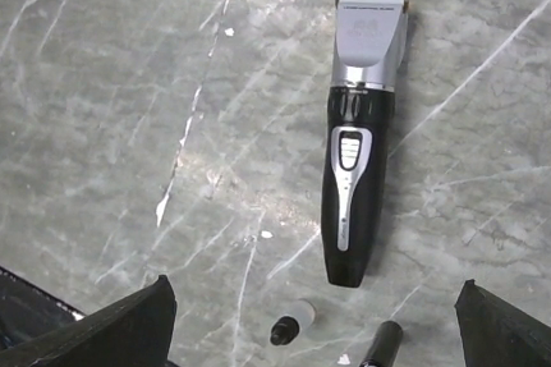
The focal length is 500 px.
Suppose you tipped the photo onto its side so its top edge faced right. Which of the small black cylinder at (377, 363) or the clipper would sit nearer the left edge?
the small black cylinder

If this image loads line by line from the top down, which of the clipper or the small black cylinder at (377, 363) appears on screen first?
the clipper

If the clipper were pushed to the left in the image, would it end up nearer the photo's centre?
yes

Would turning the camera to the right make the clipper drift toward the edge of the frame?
no

